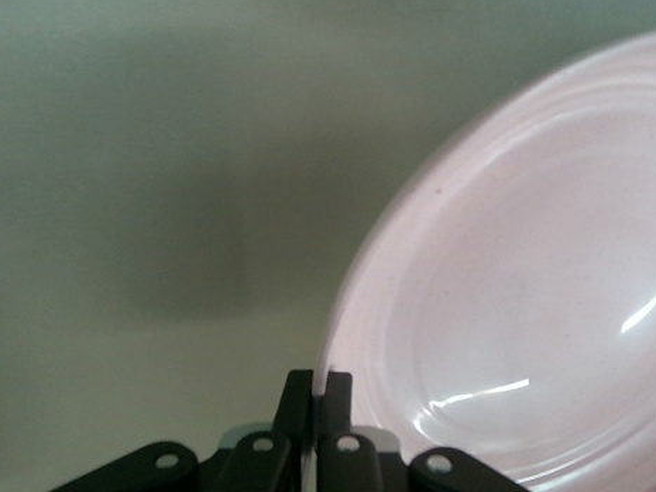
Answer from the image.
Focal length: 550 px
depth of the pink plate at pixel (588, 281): 17cm
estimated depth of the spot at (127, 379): 45cm
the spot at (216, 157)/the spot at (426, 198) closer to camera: the spot at (426, 198)
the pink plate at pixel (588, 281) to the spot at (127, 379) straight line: 38cm
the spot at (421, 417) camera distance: 18cm
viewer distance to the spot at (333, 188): 40cm
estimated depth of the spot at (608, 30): 37cm
